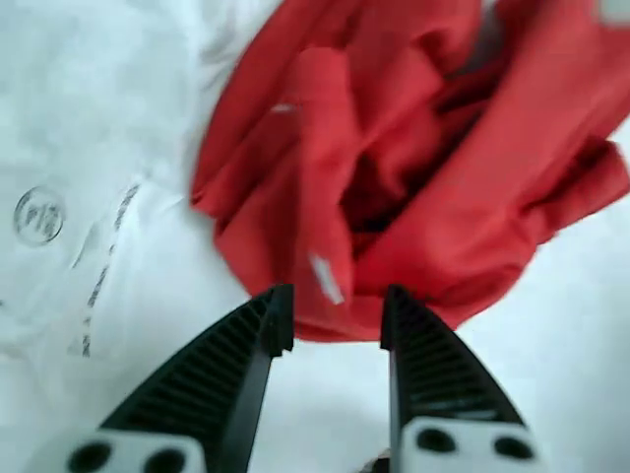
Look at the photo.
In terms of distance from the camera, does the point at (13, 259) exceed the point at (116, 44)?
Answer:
yes
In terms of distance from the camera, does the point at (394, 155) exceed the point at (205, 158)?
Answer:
no
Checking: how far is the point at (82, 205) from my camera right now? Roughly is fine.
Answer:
approximately 22 centimetres
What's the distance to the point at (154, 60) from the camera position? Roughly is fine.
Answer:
approximately 20 centimetres
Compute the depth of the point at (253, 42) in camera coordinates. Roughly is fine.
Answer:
approximately 21 centimetres
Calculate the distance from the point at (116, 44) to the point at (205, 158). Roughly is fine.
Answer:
approximately 6 centimetres
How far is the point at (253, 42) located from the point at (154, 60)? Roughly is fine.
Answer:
approximately 5 centimetres
